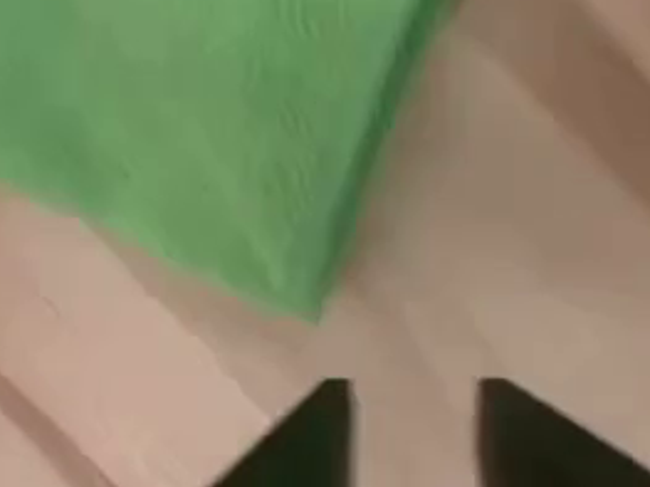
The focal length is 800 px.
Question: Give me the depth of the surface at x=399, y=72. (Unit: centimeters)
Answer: 12.7 cm

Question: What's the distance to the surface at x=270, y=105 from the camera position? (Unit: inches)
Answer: 5.3 in

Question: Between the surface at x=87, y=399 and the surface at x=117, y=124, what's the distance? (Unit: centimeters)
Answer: 6.3 cm

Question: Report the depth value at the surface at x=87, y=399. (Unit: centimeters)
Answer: 17.4 cm

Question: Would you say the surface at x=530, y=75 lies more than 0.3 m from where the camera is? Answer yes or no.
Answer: no

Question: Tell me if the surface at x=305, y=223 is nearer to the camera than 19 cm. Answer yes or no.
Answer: yes

